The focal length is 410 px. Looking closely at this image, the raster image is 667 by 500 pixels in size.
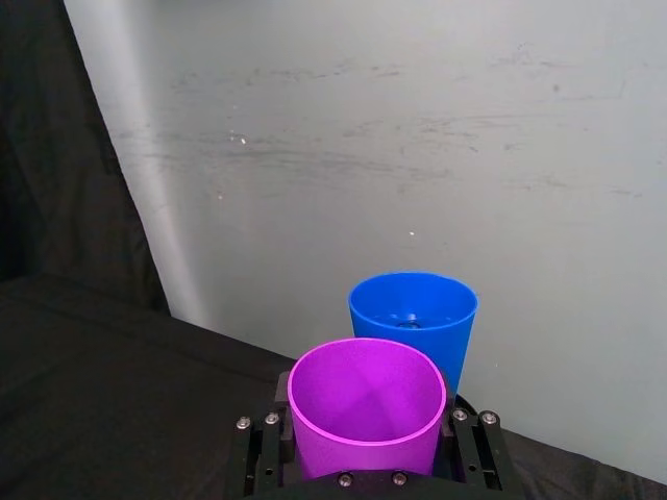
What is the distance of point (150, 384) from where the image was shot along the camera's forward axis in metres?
0.423

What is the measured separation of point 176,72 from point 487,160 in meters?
0.579

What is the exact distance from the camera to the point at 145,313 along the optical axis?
1.825ft

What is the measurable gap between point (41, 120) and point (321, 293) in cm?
58.6

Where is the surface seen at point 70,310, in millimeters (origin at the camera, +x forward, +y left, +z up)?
(579, 373, -86)

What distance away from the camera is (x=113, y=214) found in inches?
32.48

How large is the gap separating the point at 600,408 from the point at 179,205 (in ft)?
2.820

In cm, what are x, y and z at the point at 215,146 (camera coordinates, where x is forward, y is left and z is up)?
(78.0, 22.4, 19.9)

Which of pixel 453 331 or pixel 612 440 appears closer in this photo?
pixel 453 331

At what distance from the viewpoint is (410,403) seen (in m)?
0.153

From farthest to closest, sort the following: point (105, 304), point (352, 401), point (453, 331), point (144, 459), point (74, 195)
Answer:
point (74, 195) > point (105, 304) > point (144, 459) > point (453, 331) > point (352, 401)

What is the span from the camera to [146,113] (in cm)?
83.9

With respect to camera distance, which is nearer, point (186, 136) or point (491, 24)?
point (491, 24)

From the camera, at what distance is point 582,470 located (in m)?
0.302

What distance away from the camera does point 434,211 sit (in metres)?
0.610

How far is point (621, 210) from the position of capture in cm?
48.8

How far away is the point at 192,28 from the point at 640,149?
69.0 centimetres

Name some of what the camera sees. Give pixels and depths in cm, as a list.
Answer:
- purple tumbler [364,418]: 16.1 cm
